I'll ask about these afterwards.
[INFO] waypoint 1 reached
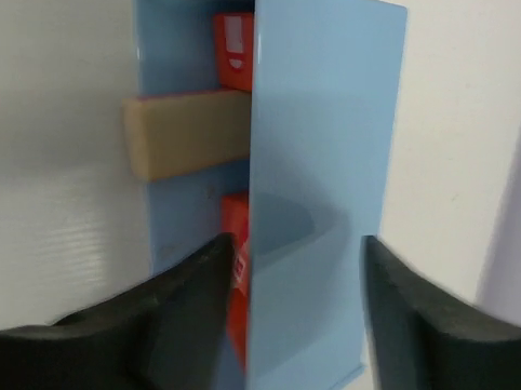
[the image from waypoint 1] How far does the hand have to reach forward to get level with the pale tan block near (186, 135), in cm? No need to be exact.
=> 3 cm
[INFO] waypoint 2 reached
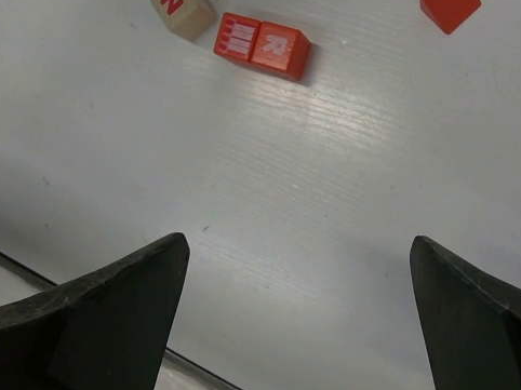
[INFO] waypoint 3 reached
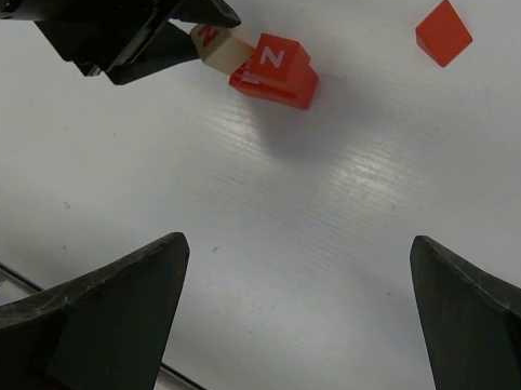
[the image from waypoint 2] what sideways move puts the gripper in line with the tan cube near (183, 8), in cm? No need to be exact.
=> 9 cm left
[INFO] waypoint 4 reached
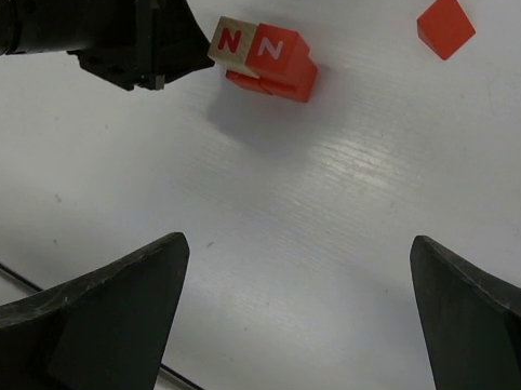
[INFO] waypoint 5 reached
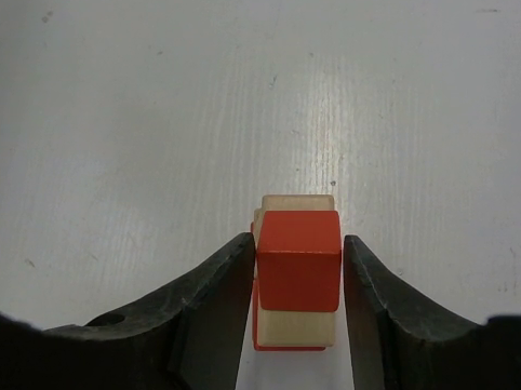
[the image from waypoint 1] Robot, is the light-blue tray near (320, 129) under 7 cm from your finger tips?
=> yes
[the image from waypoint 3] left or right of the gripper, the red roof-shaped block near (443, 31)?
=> right
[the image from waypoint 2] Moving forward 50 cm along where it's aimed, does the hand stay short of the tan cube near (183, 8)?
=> no
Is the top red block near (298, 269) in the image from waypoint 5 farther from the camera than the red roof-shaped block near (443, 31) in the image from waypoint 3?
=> no
